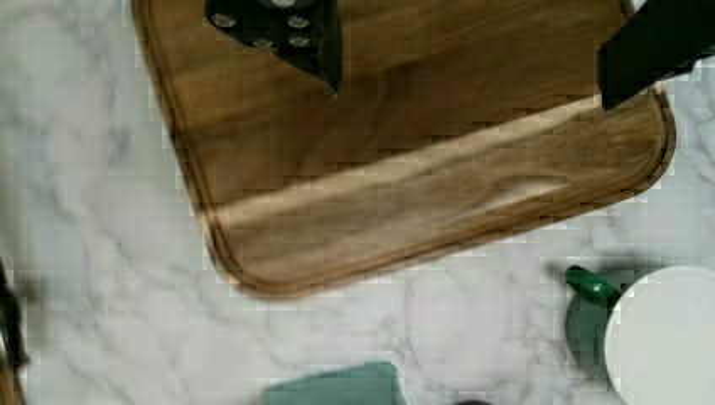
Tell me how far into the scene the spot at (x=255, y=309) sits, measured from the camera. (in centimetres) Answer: 42.2 centimetres
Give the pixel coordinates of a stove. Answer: I don't see a stove.
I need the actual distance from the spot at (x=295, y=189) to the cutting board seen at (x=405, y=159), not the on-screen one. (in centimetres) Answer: 9.1 centimetres
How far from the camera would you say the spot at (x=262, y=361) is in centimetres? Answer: 42.1 centimetres
